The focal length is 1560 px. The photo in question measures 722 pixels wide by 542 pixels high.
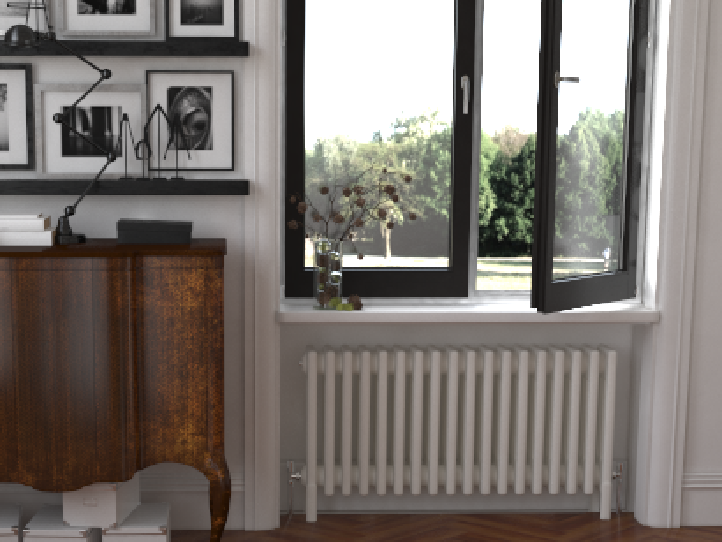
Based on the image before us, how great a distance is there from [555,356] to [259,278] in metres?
1.29

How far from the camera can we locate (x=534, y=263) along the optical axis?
608 cm

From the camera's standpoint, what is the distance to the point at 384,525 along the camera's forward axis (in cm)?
646

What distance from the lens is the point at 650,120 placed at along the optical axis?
21.7 feet

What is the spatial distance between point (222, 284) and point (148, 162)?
759 mm

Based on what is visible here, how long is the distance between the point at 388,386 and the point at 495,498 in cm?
69

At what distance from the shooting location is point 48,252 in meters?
5.50

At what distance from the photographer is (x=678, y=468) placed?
255 inches

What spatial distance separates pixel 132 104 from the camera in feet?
20.1

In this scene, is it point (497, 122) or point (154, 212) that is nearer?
point (154, 212)

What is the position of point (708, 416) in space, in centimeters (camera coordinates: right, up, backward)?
(143, -60, -649)

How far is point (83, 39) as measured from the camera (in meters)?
6.13

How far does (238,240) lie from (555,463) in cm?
164

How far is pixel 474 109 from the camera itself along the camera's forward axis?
258 inches

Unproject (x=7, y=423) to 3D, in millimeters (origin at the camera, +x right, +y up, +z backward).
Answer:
(-1272, -546, -5549)

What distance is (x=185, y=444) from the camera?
5671mm

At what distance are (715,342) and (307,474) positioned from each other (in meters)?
1.76

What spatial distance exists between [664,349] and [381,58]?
166 centimetres

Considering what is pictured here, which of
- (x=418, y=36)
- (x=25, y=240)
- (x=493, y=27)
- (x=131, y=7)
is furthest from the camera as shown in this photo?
(x=493, y=27)

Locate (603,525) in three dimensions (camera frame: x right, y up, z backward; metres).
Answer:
(1.01, -1.06, -6.52)

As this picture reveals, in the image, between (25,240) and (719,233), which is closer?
(25,240)

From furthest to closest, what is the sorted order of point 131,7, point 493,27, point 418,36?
point 493,27, point 418,36, point 131,7

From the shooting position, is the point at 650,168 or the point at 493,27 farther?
the point at 493,27
